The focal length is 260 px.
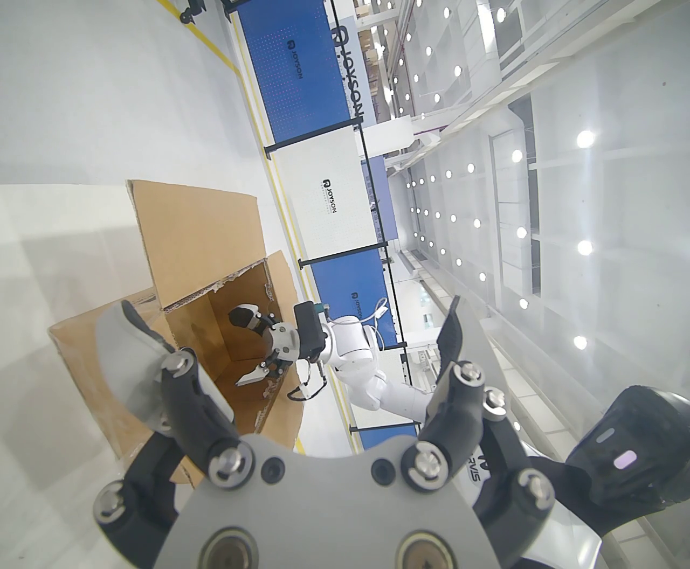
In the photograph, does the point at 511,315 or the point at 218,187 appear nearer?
the point at 218,187

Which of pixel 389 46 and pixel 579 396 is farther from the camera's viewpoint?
pixel 389 46

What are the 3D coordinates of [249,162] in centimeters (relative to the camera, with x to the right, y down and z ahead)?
(-78.6, -123.3, 248.9)

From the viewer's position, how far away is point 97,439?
0.294m

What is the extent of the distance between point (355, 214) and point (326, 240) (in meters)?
0.463

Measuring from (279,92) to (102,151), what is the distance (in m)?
2.423

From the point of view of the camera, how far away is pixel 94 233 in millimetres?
342

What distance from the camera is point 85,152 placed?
3.041ft

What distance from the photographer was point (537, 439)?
453.9 cm

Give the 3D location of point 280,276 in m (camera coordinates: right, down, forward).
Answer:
(-0.113, -0.030, 0.587)

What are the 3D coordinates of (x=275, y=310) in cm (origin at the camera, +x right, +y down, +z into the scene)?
(-11.6, 4.6, 55.6)

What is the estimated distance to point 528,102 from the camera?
438.4 cm

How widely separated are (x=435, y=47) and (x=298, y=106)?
5.493 metres

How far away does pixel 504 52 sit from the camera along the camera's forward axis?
4.217m

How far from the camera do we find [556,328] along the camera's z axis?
4.794 metres

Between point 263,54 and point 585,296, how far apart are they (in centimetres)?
588.6

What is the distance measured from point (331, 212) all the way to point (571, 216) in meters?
4.168

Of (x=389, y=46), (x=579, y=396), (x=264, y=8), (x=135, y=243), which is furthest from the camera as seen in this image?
(x=389, y=46)

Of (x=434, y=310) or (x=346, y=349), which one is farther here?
(x=434, y=310)

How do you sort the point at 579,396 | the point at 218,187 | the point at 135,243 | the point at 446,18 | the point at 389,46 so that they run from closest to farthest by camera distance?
1. the point at 135,243
2. the point at 218,187
3. the point at 579,396
4. the point at 446,18
5. the point at 389,46

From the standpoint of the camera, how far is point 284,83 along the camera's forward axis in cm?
273.6

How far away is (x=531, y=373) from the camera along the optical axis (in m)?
5.428

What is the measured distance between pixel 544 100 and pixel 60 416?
6513 mm
